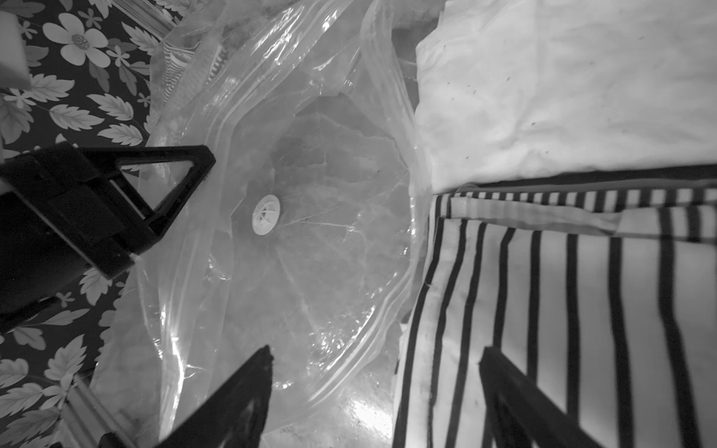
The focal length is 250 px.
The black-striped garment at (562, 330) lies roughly 0.114 meters from the fingertips.
